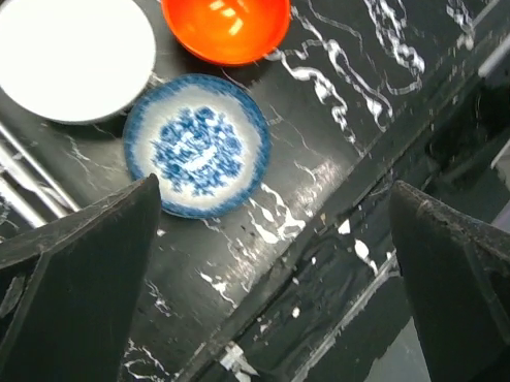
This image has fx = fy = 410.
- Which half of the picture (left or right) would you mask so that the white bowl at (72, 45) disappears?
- Left
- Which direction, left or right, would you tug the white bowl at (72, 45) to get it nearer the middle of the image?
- Right
